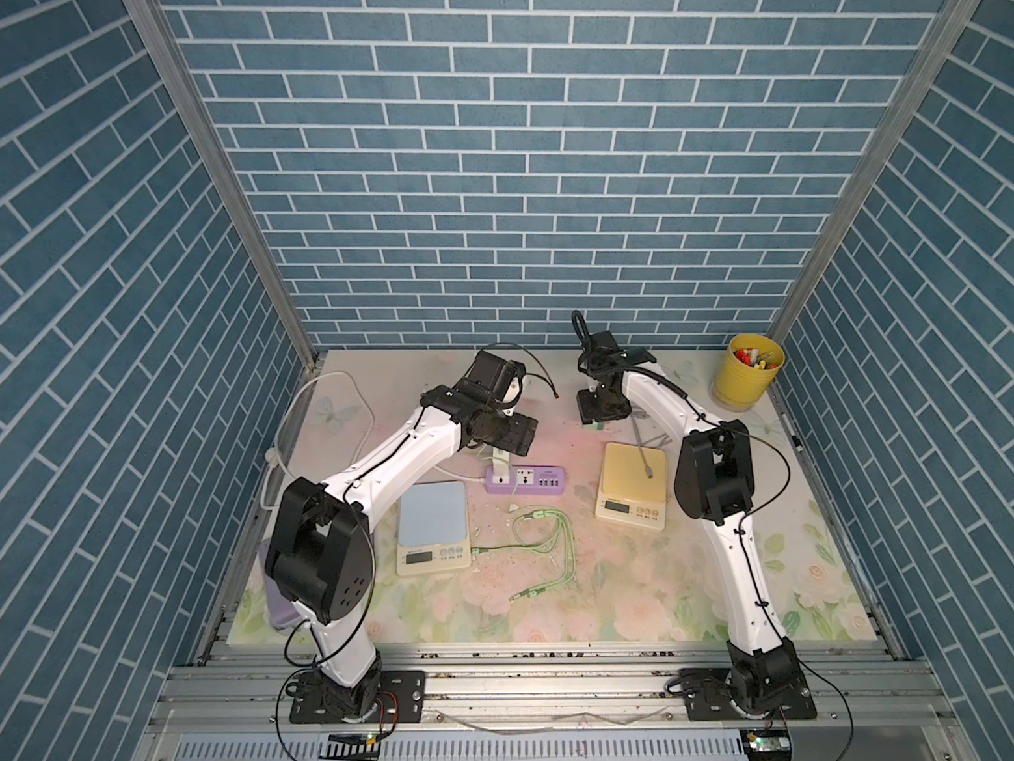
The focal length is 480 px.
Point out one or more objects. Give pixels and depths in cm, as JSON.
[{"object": "purple power strip", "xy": [523, 478], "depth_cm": 97.3}, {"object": "green charging cable", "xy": [561, 522], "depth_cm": 93.2}, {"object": "white charger adapter", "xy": [500, 457], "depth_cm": 94.0}, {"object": "blue electronic scale", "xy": [431, 538], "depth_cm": 89.5}, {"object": "yellow pen cup", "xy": [748, 368], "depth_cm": 101.9}, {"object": "yellow electronic scale", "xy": [629, 496], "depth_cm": 96.2}]
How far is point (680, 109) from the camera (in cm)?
82.4
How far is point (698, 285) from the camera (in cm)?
111.3
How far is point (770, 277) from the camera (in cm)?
109.6
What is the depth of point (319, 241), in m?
1.015
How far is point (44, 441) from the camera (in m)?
0.568
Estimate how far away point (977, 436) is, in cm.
69.4
